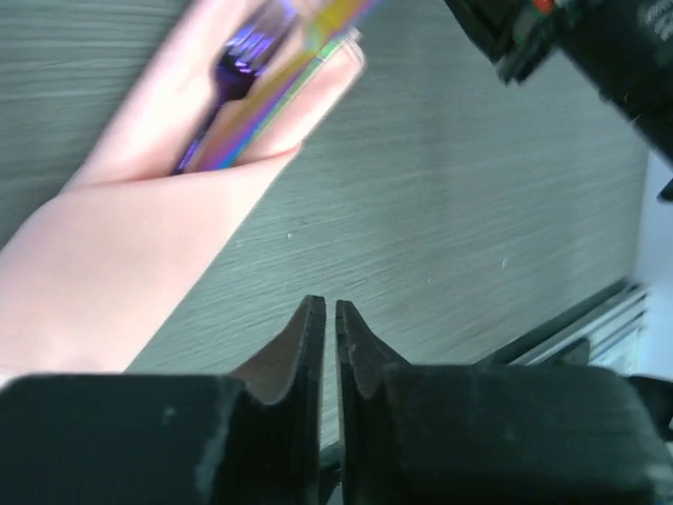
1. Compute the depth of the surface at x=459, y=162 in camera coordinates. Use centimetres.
It's roughly 35.0 cm from the lens.
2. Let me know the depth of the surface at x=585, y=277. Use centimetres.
53.3 cm, roughly.
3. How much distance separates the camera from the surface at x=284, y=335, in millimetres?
It's about 106 mm away.
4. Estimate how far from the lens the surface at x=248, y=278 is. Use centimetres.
It's 25.7 cm away.
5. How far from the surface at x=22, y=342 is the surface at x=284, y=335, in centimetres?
approx 12.9 cm
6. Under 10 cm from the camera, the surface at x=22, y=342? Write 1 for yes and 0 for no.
0
